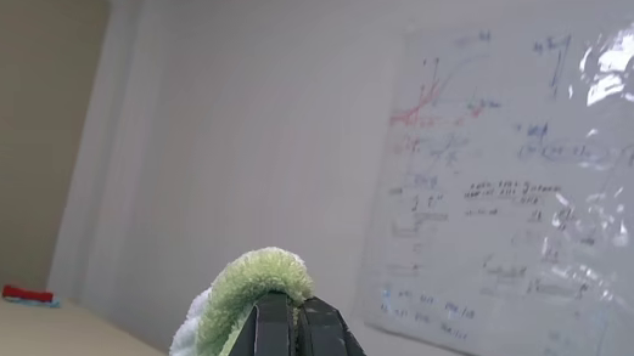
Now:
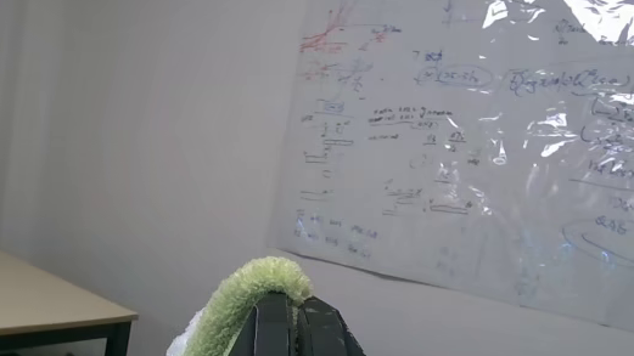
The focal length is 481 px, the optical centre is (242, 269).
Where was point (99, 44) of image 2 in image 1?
[189, 117]
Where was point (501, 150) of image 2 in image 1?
[622, 229]
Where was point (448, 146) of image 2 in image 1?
[556, 223]
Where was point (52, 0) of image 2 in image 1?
[150, 79]
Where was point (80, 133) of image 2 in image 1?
[167, 199]
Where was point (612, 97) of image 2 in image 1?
out of view
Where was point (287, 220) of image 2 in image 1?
[374, 294]
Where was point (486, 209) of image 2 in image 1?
[605, 293]
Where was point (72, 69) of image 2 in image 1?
[163, 140]
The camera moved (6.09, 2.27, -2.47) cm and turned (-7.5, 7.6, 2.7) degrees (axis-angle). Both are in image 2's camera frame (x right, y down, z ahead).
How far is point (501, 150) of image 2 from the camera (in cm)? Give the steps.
Same point in image 1: (622, 229)
Lens distortion: small
Without the rotation = (622, 229) rotated by (7.5, -7.6, -2.7) degrees = (531, 156)
Disparity in x = 531 - 501 = 30 px
Pixels from centre = 531 - 242 = 289 px
Depth = (focal length * move right - pixels from centre * move ahead) / disparity = (481 * 6.09 - 289 * (-2.47)) / 30 = (2929.29 - (-713.83)) / 30 = 3643.12 / 30 = 121.4 cm
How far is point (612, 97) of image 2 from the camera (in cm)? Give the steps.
Same point in image 1: out of view, so can't triangulate
Estimated depth ~ 107.8 cm
